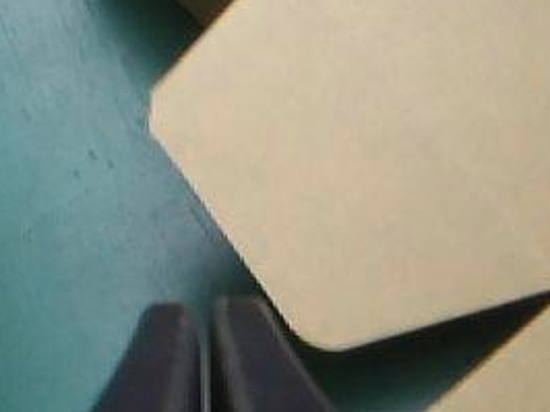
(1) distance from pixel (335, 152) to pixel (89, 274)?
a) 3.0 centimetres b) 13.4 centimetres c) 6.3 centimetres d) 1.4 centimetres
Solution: b
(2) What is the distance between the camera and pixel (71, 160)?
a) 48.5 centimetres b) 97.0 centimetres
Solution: a
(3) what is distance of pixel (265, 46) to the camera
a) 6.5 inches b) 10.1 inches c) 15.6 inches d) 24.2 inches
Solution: c
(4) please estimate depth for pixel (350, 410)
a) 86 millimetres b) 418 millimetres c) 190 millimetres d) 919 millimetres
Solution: b
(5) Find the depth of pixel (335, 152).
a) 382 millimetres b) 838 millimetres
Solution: a
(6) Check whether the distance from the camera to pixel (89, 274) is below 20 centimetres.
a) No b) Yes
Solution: a
